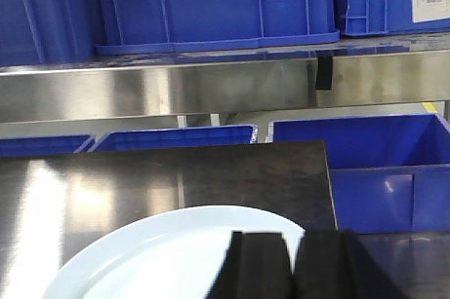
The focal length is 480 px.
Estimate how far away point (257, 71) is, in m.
0.536
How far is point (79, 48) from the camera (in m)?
0.649
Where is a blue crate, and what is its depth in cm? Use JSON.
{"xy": [401, 168], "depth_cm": 106.5}
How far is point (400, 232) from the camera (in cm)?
114.8
